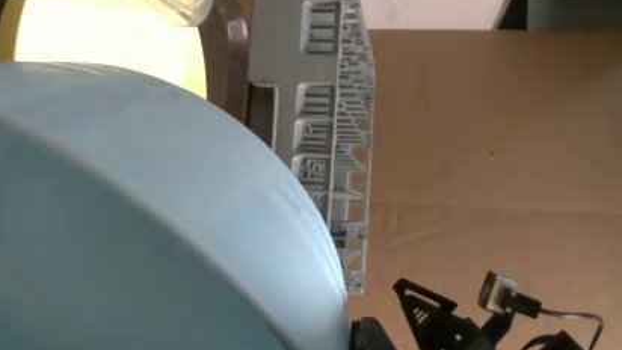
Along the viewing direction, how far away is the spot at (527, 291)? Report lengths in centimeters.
102.6 cm
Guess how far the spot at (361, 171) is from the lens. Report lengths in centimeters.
98.5 cm
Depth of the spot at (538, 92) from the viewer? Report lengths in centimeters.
104.7 cm
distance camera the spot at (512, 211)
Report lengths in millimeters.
1044 mm
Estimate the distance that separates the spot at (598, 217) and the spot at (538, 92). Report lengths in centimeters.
29.8 cm
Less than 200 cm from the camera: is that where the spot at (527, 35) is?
Yes
